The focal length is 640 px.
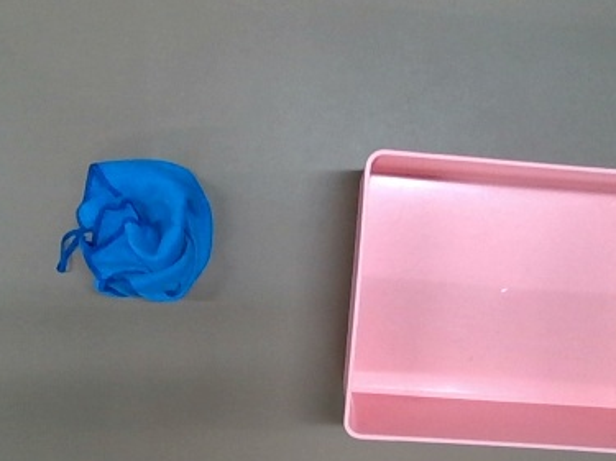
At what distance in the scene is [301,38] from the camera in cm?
61.4

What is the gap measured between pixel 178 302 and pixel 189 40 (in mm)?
251

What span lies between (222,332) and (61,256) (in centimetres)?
17.3

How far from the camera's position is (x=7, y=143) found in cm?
60.8

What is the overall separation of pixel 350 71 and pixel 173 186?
0.655 ft

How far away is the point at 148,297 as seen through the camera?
569mm

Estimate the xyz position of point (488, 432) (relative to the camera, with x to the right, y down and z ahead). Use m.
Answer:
(0.163, 0.183, 0.564)

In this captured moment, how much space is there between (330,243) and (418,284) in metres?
0.095

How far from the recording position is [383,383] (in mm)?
630

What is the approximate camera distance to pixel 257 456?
0.630 m

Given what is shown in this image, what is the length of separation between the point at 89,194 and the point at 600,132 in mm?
495

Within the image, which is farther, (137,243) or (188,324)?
(188,324)

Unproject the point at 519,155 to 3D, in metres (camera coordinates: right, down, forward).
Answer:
(0.204, -0.072, 0.626)

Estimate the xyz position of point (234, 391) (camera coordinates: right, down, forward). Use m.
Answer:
(-0.074, 0.162, 0.626)

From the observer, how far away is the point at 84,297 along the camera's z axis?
0.617m

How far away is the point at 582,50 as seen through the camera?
625 millimetres

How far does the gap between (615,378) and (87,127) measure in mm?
579

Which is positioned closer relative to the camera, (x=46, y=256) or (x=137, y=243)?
(x=137, y=243)

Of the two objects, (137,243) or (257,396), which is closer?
(137,243)

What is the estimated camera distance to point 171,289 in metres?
0.573

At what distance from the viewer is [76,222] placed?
614mm
